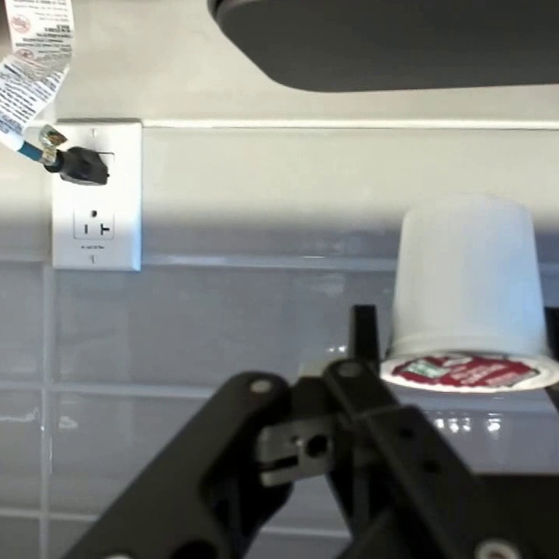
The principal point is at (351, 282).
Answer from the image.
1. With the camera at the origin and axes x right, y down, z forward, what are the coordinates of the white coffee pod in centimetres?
(3.1, -0.3, 15.4)
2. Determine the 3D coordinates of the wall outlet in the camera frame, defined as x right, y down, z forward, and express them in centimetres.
(-19.9, -6.9, 44.1)
